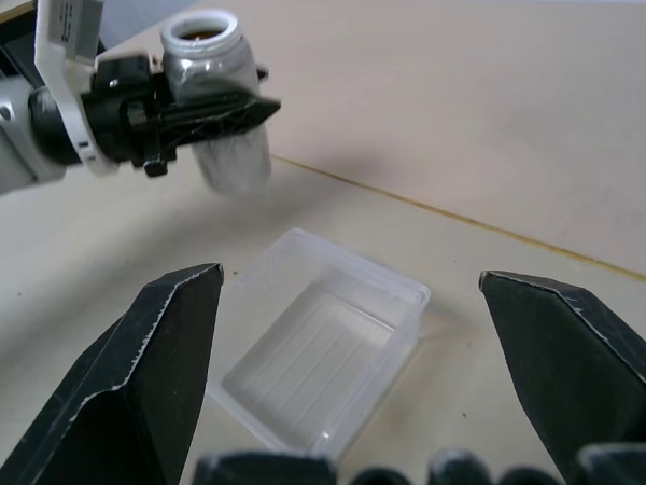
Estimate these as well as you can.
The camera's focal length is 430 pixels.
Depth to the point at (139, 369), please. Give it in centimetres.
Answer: ~6.1 cm
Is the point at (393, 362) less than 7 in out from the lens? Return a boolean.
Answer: false
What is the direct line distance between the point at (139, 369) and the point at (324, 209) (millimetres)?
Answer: ~276 mm
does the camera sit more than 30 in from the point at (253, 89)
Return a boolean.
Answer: false
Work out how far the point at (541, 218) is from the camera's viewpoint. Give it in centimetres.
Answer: ~28.1 cm
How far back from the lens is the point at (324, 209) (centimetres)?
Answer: ~33.2 cm
